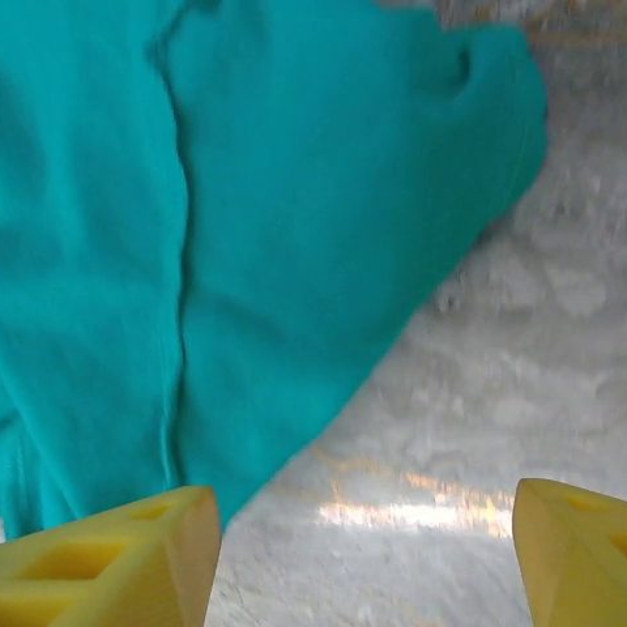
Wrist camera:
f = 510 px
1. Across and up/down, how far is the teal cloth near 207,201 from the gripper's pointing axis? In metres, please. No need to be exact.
Left by 0.05 metres, up by 0.04 metres.
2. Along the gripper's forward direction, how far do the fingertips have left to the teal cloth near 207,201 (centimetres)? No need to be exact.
8 centimetres.
